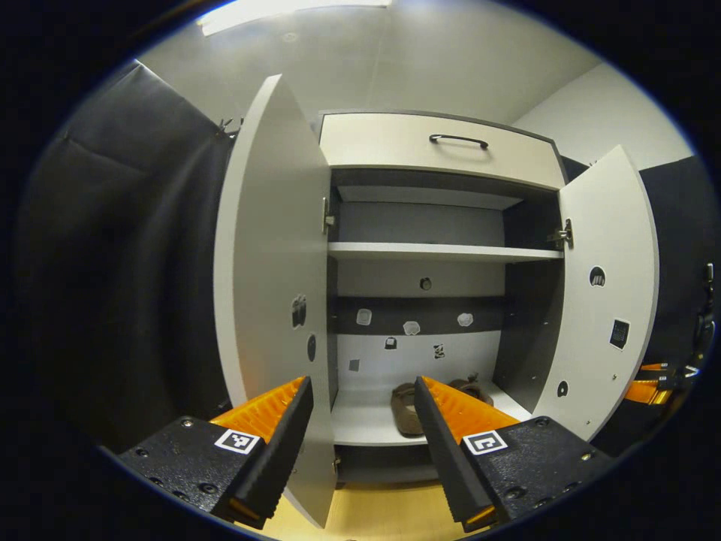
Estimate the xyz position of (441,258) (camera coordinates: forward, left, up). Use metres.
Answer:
(0.501, -0.177, 0.029)

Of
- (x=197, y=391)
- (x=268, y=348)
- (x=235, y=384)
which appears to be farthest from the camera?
(x=197, y=391)

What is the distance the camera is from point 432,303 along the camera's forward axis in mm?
617

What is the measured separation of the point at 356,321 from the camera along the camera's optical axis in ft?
2.079

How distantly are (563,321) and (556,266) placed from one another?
13.0 cm

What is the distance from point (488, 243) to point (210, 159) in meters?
0.910

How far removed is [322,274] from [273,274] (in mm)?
172

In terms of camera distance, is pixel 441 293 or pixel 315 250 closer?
pixel 315 250

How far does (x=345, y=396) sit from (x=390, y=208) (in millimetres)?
601

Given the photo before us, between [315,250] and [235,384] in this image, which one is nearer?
[235,384]

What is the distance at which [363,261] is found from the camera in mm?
623

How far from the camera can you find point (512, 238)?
556mm

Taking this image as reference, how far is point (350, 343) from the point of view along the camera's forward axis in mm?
635

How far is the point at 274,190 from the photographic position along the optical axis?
0.554 ft

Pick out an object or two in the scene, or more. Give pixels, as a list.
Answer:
- bright light strip (291,4)
- white ceiling (411,52)
- pale wooden floor (366,518)

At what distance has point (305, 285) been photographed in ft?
0.849

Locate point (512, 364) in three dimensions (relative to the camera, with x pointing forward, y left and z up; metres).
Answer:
(0.509, -0.410, -0.285)

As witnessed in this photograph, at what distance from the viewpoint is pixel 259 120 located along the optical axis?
0.122m
